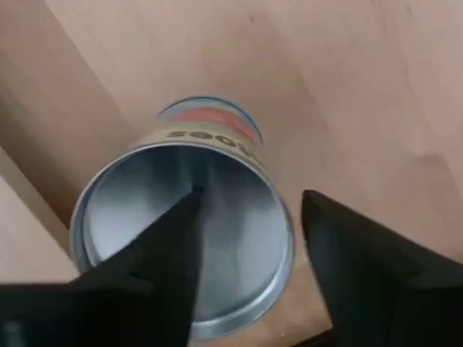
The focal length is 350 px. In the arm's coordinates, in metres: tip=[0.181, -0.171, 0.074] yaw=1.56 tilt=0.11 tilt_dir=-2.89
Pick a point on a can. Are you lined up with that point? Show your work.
Can: at (248, 283)
Where the gripper would land: (254, 208)
Error right in the image ≈ -0.002 m
Error up in the image ≈ -0.024 m
Image right, in the arm's axes = (cos(yaw), sin(yaw)) = (cos(1.56), sin(1.56)) = (0.011, 1.000)
Image up, in the arm's axes = (-sin(yaw), cos(yaw)) = (-1.000, 0.011)
Move = error right × image right + error up × image up = -0.002 × (0.011, 1.000) + (-0.024) × (-1.000, 0.011) = (0.024, -0.002) m
New position = tip + move = (0.181, -0.171) + (0.024, -0.002) = (0.205, -0.173) m
Distance to move = √(0.024² + (-0.002)²) = 0.024 m
Lined up (within 0.02 m)? 0.024 ≥ 0.02, so no
